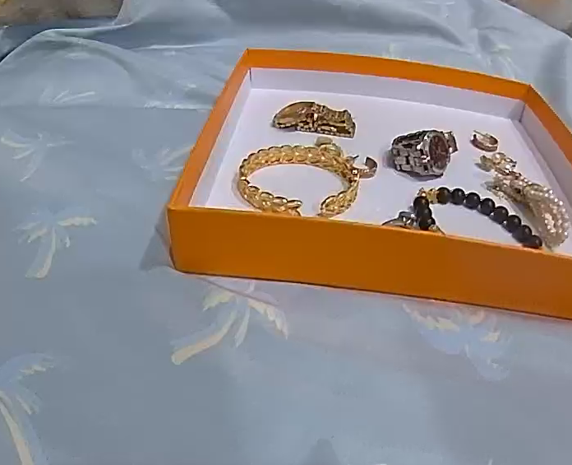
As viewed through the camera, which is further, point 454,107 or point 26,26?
point 26,26

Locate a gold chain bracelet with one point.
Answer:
(296,182)

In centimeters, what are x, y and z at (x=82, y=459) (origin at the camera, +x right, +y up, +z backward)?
(-5.8, -6.4, -12.6)

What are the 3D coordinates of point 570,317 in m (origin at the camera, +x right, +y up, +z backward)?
(0.120, -0.028, -0.186)

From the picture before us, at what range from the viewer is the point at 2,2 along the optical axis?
0.42 meters

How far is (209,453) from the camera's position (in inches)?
5.23

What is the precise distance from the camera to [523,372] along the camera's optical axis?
0.16 metres

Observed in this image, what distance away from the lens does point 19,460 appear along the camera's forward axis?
0.12 m

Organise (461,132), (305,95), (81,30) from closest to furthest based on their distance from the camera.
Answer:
1. (461,132)
2. (305,95)
3. (81,30)

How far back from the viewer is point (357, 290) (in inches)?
7.58

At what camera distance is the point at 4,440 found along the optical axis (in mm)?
128

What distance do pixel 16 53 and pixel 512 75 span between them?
0.44 m

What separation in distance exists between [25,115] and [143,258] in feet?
0.61

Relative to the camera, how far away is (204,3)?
39.0 cm

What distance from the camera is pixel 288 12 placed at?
0.39 metres

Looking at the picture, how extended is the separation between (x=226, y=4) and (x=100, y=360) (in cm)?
33.2

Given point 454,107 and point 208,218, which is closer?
point 208,218

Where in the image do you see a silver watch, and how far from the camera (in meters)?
(422,148), 0.260 meters

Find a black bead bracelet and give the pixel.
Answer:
[477,202]

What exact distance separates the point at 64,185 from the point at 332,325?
16.1 centimetres

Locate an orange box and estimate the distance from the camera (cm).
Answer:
(407, 271), 18.5 cm
